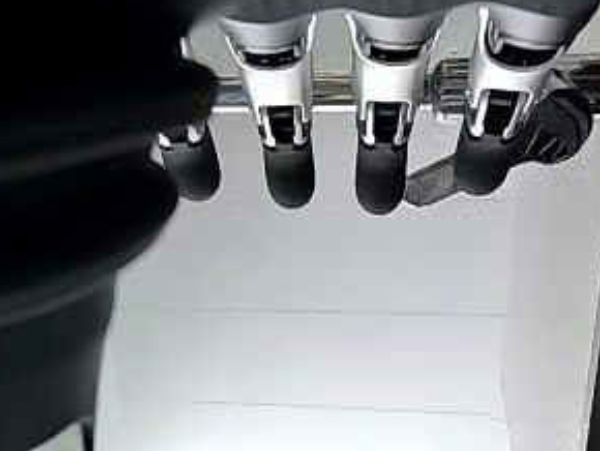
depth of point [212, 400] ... 211.5 cm
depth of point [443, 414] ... 196.9 cm
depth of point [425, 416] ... 198.6 cm
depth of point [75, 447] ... 6.3 cm
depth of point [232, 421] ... 212.1 cm
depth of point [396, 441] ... 202.6 cm
